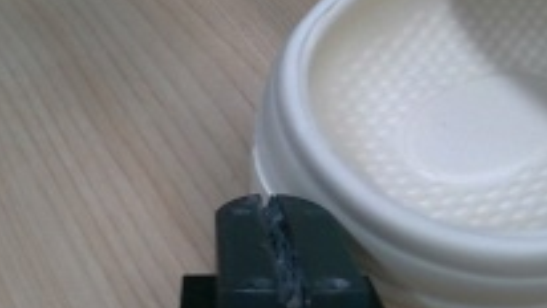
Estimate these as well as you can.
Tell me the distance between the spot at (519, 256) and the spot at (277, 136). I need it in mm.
That's roughly 54 millimetres.
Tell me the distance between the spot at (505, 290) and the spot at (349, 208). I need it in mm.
That's roughly 28 millimetres.
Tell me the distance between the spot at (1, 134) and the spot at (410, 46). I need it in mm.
That's roughly 129 millimetres.
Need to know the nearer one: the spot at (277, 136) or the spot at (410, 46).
The spot at (277, 136).
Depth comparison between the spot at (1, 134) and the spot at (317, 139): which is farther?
It's the spot at (1, 134).
